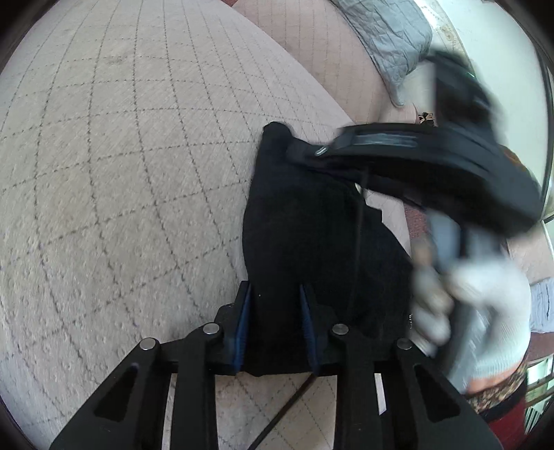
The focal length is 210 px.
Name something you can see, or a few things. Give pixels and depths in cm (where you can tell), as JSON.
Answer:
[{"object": "beige quilted sofa cushion", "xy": [121, 172], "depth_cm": 9.2}, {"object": "black pants", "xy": [311, 228], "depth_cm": 15.8}, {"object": "grey quilted pillow", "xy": [391, 41]}]

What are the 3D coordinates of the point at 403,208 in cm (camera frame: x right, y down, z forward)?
(42.3, -7.7, 61.4)

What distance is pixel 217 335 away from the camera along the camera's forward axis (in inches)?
2.89

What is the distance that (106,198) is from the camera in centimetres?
8.4

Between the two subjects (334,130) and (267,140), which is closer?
(267,140)

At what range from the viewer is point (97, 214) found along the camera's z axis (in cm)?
7.9

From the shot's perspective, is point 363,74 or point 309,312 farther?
point 363,74

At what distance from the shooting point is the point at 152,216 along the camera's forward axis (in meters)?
0.101

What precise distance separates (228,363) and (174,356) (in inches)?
0.85

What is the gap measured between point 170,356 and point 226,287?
6.2cm

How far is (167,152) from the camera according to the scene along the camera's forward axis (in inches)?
4.61

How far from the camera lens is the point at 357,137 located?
11.4cm

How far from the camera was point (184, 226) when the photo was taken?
0.114m

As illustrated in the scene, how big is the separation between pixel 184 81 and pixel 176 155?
0.086 m

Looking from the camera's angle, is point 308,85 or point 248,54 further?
point 308,85

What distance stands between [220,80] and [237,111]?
45mm

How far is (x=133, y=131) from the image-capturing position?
101mm

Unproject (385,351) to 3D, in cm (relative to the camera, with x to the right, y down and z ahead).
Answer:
(4.2, 4.6, 6.5)
